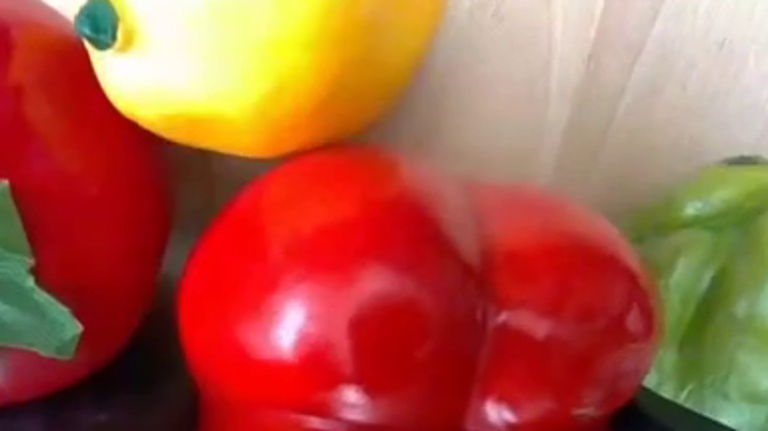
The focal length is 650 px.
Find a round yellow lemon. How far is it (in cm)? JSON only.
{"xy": [259, 27], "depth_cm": 8.8}
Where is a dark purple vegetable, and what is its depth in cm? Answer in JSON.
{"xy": [85, 407], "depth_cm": 12.0}
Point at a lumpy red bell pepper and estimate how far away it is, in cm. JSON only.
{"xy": [420, 307], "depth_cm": 7.9}
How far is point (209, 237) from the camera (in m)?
0.09
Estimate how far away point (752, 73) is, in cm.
15.0
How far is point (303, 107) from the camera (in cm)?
9.7
